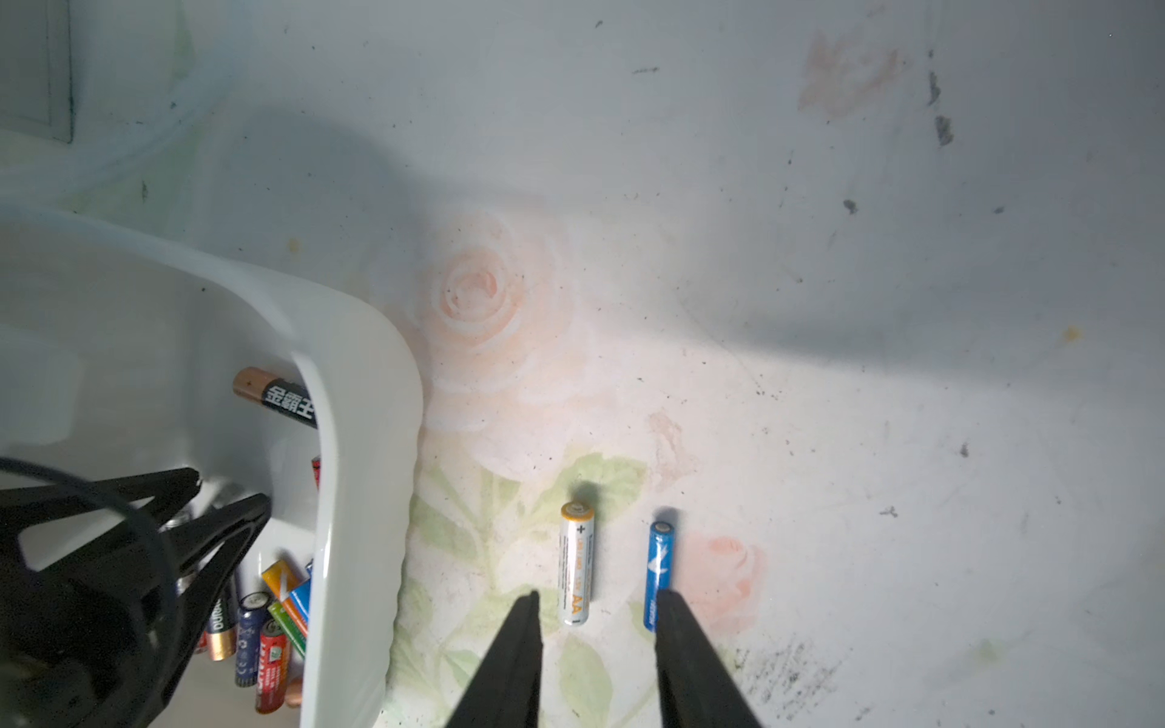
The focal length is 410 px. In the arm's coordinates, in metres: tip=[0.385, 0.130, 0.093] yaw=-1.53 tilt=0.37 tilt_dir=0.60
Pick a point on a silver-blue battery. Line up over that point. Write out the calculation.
Silver-blue battery: at (661, 544)
Spot straight below the gripper: (626, 470)
Offset right in the picture ≈ 0.016 m
Offset up in the picture ≈ -0.025 m
Picture right, in the arm's axes = (cos(yaw), sin(yaw)) = (cos(-1.53), sin(-1.53)) = (0.041, -0.999)
Picture up, in the arm's axes = (-sin(yaw), cos(yaw)) = (0.999, 0.041)
Move = offset right * picture right + offset up * picture up = 0.016 * (0.041, -0.999) + (-0.025) * (0.999, 0.041) = (-0.024, -0.017) m
New position = tip + move = (0.385, 0.130) + (-0.024, -0.017) = (0.361, 0.113) m
Distance to move = sqrt((-0.024)^2 + (-0.017)^2) = 0.029 m
Already lined up (within 0.02 m)? 0.029 >= 0.02, so no
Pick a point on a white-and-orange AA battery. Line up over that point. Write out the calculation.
White-and-orange AA battery: at (576, 542)
Spot straight below the gripper: (626, 470)
Offset right in the picture ≈ -0.019 m
Offset up in the picture ≈ -0.025 m
Picture right, in the arm's axes = (cos(yaw), sin(yaw)) = (cos(-1.53), sin(-1.53)) = (0.041, -0.999)
Picture up, in the arm's axes = (-sin(yaw), cos(yaw)) = (0.999, 0.041)
Move = offset right * picture right + offset up * picture up = -0.019 * (0.041, -0.999) + (-0.025) * (0.999, 0.041) = (-0.026, 0.018) m
New position = tip + move = (0.385, 0.130) + (-0.026, 0.018) = (0.359, 0.148) m
Distance to move = sqrt((-0.026)^2 + 0.018^2) = 0.032 m
Already lined up (within 0.02 m)? 0.032 >= 0.02, so no
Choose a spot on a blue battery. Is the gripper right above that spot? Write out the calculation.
Blue battery: at (252, 605)
Spot straight below the gripper: (626, 470)
Offset right in the picture ≈ -0.196 m
Offset up in the picture ≈ -0.082 m
Picture right, in the arm's axes = (cos(yaw), sin(yaw)) = (cos(-1.53), sin(-1.53)) = (0.041, -0.999)
Picture up, in the arm's axes = (-sin(yaw), cos(yaw)) = (0.999, 0.041)
Move = offset right * picture right + offset up * picture up = -0.196 * (0.041, -0.999) + (-0.082) * (0.999, 0.041) = (-0.090, 0.192) m
New position = tip + move = (0.385, 0.130) + (-0.090, 0.192) = (0.295, 0.322) m
Distance to move = sqrt((-0.090)^2 + 0.192^2) = 0.212 m
Lined up (within 0.02 m)? 0.212 >= 0.02, so no
